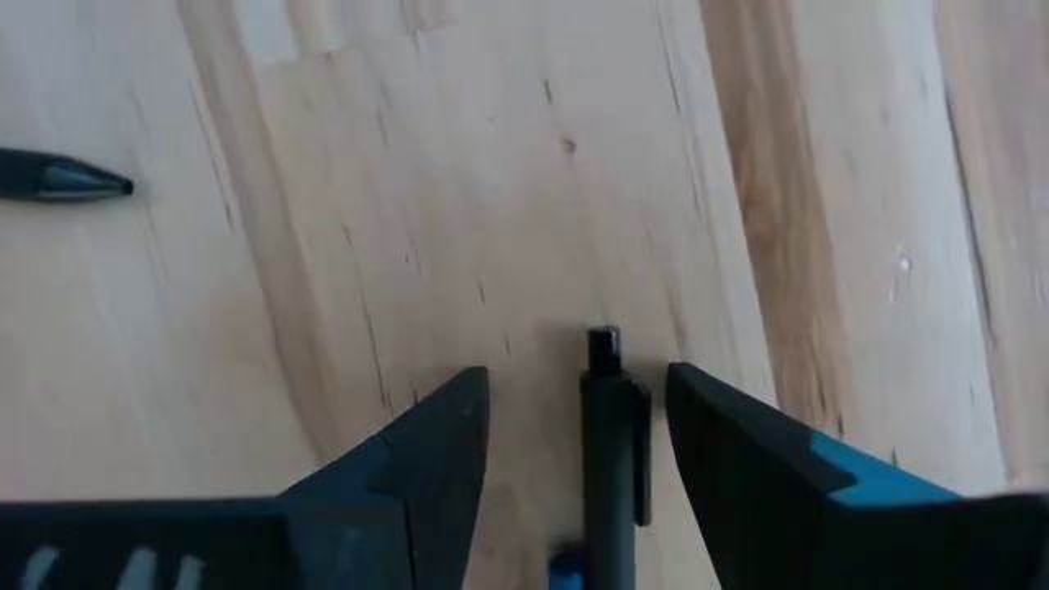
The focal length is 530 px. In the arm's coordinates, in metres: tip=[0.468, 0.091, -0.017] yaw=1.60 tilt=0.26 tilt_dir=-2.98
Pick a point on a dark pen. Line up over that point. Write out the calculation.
Dark pen: at (610, 443)
Going straight down, the gripper lands at: (587, 386)
Error right in the picture ≈ 0.004 m
Error up in the picture ≈ -0.004 m
Picture right, in the arm's axes = (cos(yaw), sin(yaw)) = (cos(1.60), sin(1.60)) = (-0.029, 1.000)
Picture up, in the arm's axes = (-sin(yaw), cos(yaw)) = (-1.000, -0.029)
Move = error right × picture right + error up × picture up = 0.004 × (-0.029, 1.000) + (-0.004) × (-1.000, -0.029) = (0.004, 0.004) m
Goal = tip + move = (0.468, 0.091) + (0.004, 0.004) = (0.472, 0.095) m
Length of the move = √(0.004² + 0.004²) = 0.006 m
Already lined up (within 0.02 m)? 0.006 < 0.02, so yes
